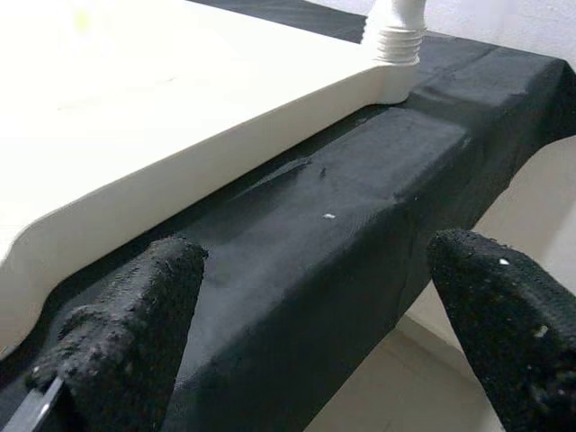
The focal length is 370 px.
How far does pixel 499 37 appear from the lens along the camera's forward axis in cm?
53.3

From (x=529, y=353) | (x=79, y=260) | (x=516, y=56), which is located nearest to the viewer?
(x=529, y=353)

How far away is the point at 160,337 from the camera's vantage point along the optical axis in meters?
0.071

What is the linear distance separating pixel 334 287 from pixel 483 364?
10.0 cm

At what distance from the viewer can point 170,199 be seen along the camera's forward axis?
18.8 centimetres

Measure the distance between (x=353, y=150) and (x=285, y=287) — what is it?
135mm

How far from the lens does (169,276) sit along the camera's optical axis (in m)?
0.078

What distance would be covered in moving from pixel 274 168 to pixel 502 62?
381 mm

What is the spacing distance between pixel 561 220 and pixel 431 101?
401 mm

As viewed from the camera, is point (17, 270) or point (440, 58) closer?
point (17, 270)

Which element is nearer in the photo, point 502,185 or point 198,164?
point 198,164

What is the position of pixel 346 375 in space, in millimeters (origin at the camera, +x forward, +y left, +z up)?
(226, -33, -101)

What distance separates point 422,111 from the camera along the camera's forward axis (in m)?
0.320

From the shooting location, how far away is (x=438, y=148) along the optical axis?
26.8cm

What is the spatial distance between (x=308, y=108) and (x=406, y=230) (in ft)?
0.345

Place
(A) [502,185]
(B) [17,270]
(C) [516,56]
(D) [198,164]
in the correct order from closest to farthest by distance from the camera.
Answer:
(B) [17,270] → (D) [198,164] → (A) [502,185] → (C) [516,56]

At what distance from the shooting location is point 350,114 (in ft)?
1.011

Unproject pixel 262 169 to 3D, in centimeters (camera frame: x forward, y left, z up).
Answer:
(23.4, 2.0, 2.8)

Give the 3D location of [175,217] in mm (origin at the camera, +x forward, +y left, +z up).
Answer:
(194, 63, -2)

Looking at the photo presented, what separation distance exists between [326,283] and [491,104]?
277 mm

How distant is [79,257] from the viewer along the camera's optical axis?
0.158m

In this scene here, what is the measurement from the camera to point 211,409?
0.422 feet

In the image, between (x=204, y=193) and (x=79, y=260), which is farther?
(x=204, y=193)
